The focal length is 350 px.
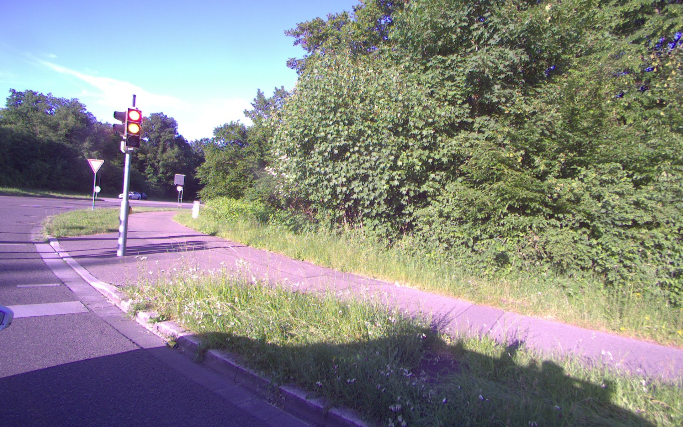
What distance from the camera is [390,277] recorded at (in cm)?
779

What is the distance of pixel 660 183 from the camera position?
7.23 meters

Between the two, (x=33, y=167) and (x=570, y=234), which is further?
(x=33, y=167)

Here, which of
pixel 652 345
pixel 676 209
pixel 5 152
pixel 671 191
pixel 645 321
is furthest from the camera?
pixel 5 152

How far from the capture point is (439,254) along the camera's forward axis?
872 cm

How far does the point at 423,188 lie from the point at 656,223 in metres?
4.85

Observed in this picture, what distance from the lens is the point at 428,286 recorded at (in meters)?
7.29

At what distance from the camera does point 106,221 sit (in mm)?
14462

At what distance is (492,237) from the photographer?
29.3 ft

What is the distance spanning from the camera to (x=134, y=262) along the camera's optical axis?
7.56m

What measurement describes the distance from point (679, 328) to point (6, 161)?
243 ft

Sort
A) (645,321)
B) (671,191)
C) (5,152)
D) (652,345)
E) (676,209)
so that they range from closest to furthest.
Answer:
(652,345), (645,321), (676,209), (671,191), (5,152)

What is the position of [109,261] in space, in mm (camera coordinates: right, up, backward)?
(-4980, -774, -7469)

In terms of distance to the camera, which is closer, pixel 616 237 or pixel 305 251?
pixel 616 237

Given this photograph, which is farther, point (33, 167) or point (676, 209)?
point (33, 167)

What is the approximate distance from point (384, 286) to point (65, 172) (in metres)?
72.1

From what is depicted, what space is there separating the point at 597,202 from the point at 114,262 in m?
10.0

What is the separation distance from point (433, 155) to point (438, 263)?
2.62 meters

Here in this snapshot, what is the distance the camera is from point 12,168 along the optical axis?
52208 millimetres

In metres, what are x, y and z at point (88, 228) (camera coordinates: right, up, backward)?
(-8.50, -0.16, -11.70)

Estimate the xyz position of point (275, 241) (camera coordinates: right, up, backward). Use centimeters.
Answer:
(-207, -54, -1077)

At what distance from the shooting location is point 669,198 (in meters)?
6.76

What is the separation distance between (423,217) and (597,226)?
3602mm
